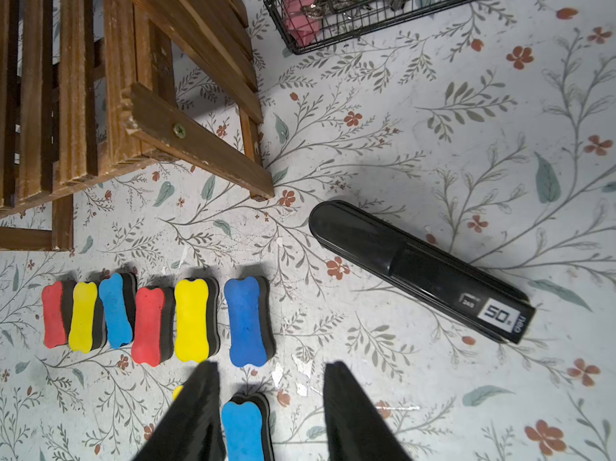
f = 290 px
> What move in the plane normal to the approach direction makes the tool tip face the blue floor eraser seen at <244, 432> head-on, in inches?
1.0 inches left, 7.0 inches down
> If I'm looking through this camera, how far away is the black stapler seen at <419, 271>, in inches?
Roughly 7.3 inches
> Relative to the TCP, is the black stapler seen at <419, 271> off to the right?
Yep
> From this vantage point, how far off is the blue floor eraser seen at <244, 432>, in inches?
Roughly 9.6 inches
